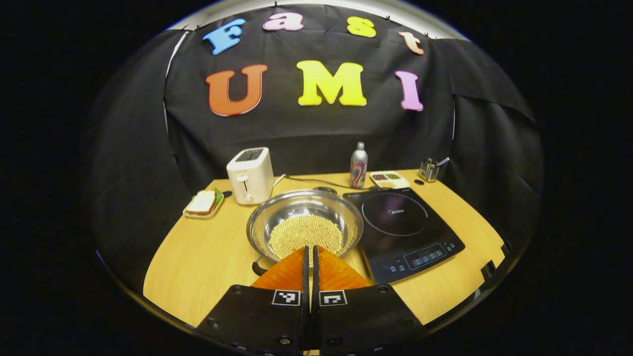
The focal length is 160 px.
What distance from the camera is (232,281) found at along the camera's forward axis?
23.8 cm

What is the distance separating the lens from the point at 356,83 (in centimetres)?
61.7

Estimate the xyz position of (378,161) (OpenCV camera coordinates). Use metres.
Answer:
(0.354, -0.128, 0.841)

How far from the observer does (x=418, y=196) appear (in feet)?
1.372

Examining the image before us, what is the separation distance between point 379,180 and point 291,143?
0.451 meters

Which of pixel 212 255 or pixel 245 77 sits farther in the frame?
pixel 245 77

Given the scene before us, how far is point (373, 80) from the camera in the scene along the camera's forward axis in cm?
60.7

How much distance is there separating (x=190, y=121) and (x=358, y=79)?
889 millimetres

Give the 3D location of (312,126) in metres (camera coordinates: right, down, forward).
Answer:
(-0.013, -0.301, 0.713)

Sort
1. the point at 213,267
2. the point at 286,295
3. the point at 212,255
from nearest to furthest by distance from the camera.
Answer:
the point at 286,295, the point at 213,267, the point at 212,255

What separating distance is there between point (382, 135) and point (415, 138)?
21.3cm

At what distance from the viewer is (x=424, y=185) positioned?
56.4 cm

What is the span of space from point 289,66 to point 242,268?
2.862 feet

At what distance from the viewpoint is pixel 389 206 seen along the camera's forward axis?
1.277 feet

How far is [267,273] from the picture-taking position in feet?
0.297

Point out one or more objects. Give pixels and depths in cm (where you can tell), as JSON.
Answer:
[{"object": "tabletop", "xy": [198, 262], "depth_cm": 26.3}, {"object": "pot", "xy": [305, 225], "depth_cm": 41.1}, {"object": "dark handle", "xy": [258, 269]}, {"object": "induction cooktop", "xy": [402, 225], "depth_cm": 31.8}]

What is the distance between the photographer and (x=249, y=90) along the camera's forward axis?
574 millimetres
